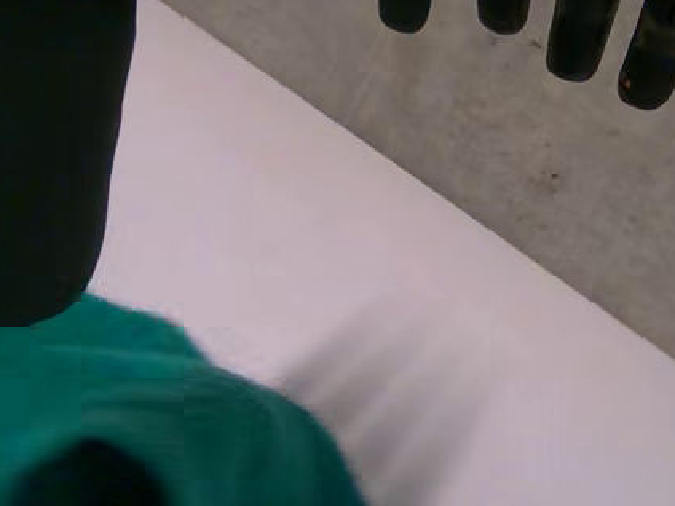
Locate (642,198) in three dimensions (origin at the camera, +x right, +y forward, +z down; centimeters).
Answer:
(26.8, 53.4, -4.8)

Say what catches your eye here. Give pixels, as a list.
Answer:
- towel (85, 489)

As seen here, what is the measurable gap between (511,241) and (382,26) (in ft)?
0.81

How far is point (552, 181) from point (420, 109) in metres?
0.15

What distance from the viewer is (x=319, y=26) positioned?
646mm

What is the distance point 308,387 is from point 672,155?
0.37m

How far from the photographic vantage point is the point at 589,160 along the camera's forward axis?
548mm

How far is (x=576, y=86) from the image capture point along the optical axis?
0.54 m

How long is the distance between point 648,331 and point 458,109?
273 millimetres

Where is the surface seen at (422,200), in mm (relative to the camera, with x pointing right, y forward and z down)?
(80, 589, -50)

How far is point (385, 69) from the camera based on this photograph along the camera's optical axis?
623 mm

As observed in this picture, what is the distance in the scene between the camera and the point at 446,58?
588 millimetres

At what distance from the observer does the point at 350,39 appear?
2.076 feet

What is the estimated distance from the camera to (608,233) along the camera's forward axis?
1.829 ft

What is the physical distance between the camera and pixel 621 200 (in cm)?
54.4
